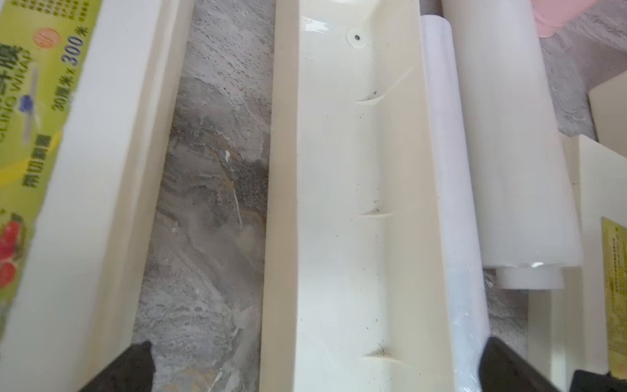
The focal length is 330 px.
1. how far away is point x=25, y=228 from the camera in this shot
I'd say 10.4 cm.
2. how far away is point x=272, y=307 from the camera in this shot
I'd say 18.5 cm.
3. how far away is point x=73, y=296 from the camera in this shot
I'd say 10.5 cm.
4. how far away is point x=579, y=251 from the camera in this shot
I'd say 22.9 cm.
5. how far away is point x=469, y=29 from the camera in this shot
I'd say 26.8 cm.
